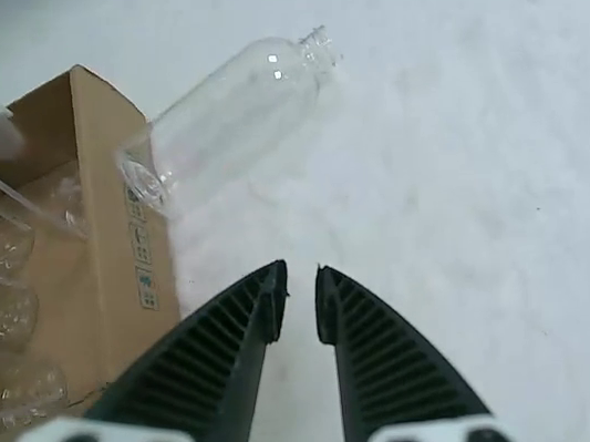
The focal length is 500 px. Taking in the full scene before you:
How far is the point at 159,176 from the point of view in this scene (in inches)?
11.09

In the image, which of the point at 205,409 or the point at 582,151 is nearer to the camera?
the point at 205,409

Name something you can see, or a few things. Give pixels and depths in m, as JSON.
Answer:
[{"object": "box", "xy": [105, 212], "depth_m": 0.226}]

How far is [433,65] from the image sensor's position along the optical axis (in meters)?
0.238

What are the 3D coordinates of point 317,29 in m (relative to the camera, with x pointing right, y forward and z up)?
(0.012, 0.274, 0.105)

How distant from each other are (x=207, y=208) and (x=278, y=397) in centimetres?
10.2

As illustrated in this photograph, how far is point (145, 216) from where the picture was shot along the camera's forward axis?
9.95 inches

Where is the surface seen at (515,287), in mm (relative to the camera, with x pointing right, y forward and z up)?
(86, 190, -26)

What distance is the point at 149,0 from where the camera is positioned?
337mm

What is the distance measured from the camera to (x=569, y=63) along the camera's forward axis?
0.212 meters

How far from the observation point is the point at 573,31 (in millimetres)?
216

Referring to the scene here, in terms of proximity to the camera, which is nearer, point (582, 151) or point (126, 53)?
point (582, 151)

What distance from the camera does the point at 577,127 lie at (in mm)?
202

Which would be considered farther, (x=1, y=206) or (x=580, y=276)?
(x=1, y=206)

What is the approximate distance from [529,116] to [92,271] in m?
0.195

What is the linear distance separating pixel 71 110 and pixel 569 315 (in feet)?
0.851

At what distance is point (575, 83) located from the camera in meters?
0.208

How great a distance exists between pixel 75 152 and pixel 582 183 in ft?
0.877
